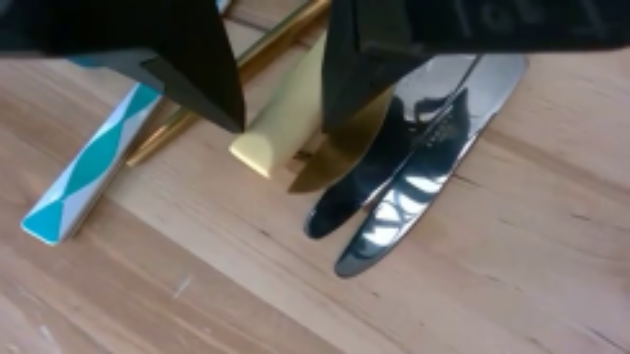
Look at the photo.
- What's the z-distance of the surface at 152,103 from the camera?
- 12.7 cm
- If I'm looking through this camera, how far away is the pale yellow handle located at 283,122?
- 10.9 cm
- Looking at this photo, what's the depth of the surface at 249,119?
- 12.5 cm
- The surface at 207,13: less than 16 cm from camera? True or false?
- True
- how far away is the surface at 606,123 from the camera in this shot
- 11.2 cm
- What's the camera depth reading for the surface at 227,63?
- 8.9 cm
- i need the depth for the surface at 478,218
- 10.9 cm
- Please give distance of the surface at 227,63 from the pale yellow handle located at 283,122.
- 2.8 cm
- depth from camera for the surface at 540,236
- 10.6 cm
